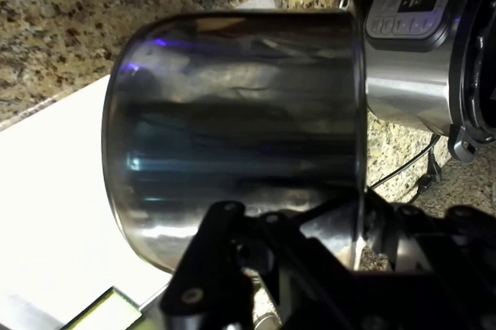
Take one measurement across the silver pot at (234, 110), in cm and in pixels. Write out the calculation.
Actual size ≈ 11.5 cm
Opposite edges: (102, 143), (365, 138)
Apparent size = √((365 − 102)² + (143 − 138)²) = 263 px
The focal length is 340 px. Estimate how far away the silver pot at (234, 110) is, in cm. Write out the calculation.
Distance = focal length × actual size / apparent size = 340 × 11.5 / 263 = 14.9 cm
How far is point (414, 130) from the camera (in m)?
0.693
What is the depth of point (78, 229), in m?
0.506
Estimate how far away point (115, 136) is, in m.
0.148
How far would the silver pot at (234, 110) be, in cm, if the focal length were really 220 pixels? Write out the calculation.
Distance = focal length × actual size / apparent size = 220 × 11.5 / 263 = 9.6 cm
